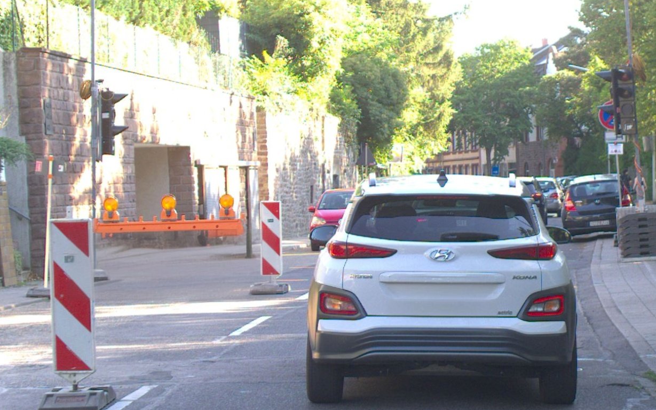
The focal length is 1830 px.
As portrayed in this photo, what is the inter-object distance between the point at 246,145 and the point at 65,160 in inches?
782

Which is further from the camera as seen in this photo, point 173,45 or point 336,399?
point 173,45

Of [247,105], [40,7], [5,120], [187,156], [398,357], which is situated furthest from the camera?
[247,105]

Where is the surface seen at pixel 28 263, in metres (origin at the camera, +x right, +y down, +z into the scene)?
(-4.72, 0.91, 28.92)

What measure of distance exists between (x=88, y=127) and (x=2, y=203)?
14.0 ft

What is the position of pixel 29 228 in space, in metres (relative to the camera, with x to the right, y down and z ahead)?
(-5.01, 0.39, 30.79)

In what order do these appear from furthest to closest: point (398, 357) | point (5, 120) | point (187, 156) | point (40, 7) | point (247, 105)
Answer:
1. point (247, 105)
2. point (187, 156)
3. point (40, 7)
4. point (5, 120)
5. point (398, 357)

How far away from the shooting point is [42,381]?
14.3 m

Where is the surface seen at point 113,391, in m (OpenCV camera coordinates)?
(-1.45, 1.26, 12.42)

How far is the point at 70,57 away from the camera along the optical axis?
31.4 metres

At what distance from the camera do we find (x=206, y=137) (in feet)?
136

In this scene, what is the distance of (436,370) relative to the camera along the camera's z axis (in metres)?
11.5

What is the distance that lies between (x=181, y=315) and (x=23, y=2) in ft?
41.2

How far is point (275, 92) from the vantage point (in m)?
51.5

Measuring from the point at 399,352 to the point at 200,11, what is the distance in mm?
35478

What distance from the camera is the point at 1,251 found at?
2846 centimetres

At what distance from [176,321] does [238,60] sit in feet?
103

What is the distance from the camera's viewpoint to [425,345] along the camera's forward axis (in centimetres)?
1137

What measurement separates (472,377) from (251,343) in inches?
210

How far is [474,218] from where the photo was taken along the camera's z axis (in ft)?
38.1

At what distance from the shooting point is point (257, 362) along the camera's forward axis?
1509 centimetres

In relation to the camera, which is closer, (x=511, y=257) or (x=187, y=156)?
(x=511, y=257)

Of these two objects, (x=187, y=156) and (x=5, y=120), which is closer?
(x=5, y=120)
